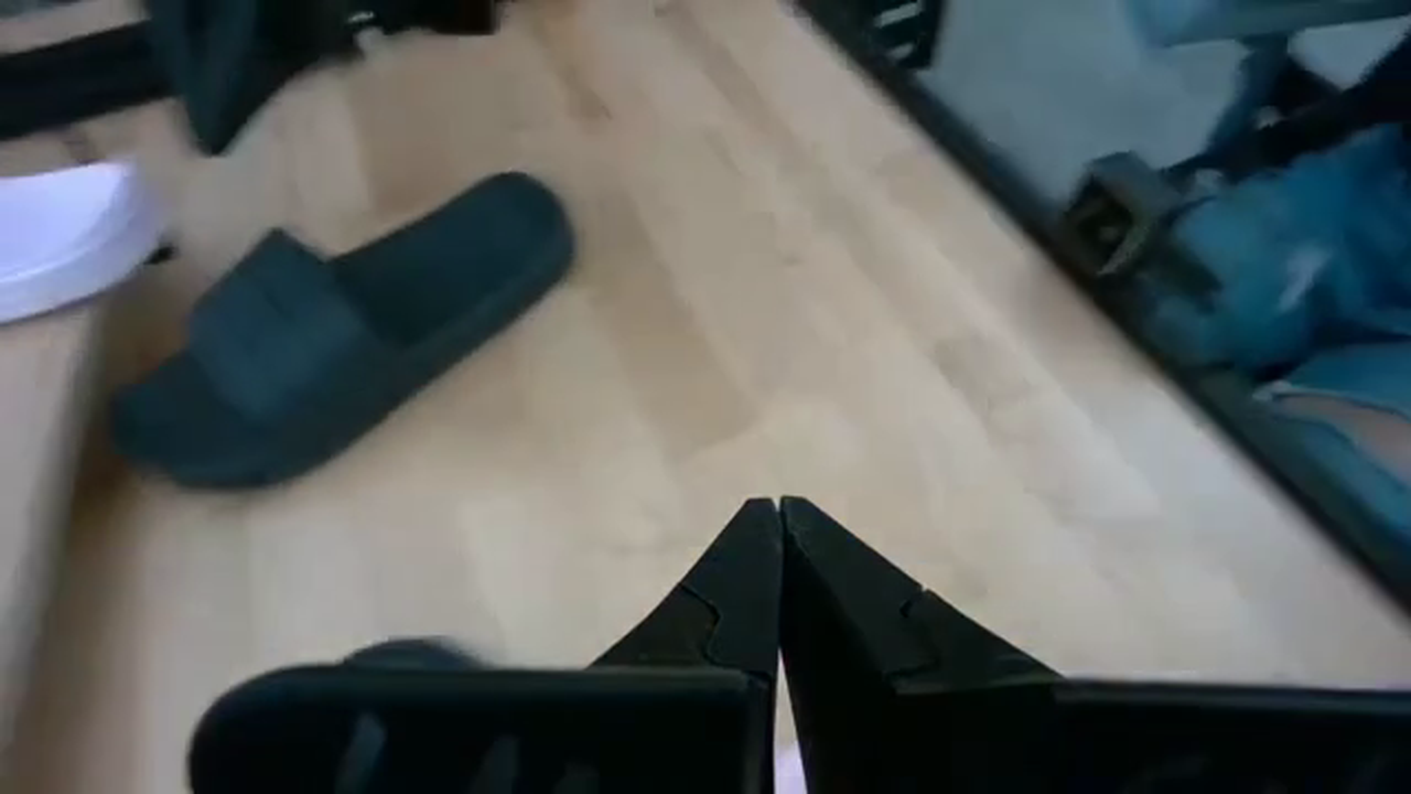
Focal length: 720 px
The black slide at (331, 325) — depth? Round it.
Answer:
About 12 inches
gripper aperture needed for the black slide at (331, 325)? Round it.
Answer:
About 4 inches
Give me a length estimate for the black slide at (331, 325). Round it.
Answer:
About 9 inches
